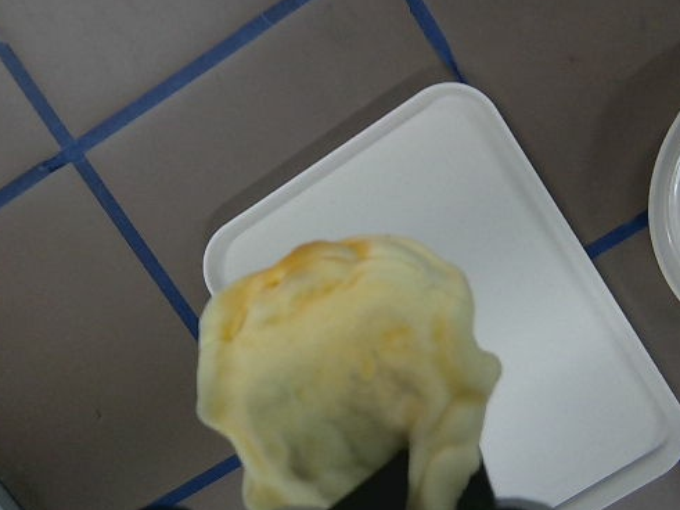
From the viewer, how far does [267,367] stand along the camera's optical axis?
0.525 ft

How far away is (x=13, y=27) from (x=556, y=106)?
1.147ft

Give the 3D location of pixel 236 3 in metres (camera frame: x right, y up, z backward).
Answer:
(-0.065, 0.158, -0.406)

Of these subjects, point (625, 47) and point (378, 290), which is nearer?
point (378, 290)

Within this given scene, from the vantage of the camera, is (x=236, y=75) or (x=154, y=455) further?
(x=154, y=455)

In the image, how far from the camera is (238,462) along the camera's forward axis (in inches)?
18.30

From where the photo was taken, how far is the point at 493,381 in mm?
160

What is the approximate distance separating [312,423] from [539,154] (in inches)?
11.95

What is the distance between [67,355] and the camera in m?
0.459

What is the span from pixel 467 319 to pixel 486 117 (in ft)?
0.867

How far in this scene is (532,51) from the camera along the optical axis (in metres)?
0.396

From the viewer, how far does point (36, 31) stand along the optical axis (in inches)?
16.52

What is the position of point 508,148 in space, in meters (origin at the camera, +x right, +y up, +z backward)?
(0.108, 0.068, -0.404)

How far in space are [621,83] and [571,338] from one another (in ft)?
0.555

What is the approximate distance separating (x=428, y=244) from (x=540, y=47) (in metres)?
0.143

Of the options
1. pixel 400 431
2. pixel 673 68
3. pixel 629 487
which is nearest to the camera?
pixel 400 431

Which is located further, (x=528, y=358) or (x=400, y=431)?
(x=528, y=358)

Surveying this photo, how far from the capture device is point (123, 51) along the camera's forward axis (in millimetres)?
417

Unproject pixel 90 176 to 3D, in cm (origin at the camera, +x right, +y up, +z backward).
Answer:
(-16.4, 5.2, -43.4)

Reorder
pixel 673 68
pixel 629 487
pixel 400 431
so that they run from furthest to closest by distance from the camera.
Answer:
pixel 629 487 > pixel 673 68 > pixel 400 431

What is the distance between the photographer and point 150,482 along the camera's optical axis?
472mm

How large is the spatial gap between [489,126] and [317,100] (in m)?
0.111

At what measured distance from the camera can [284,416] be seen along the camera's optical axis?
0.517 feet
